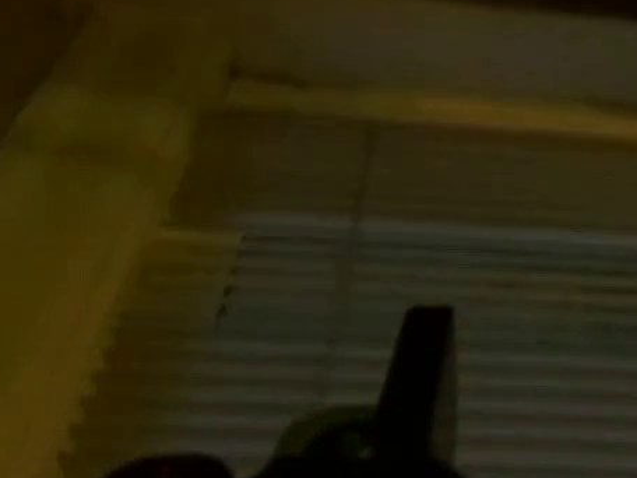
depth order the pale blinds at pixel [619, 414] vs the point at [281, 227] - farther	the point at [281, 227]
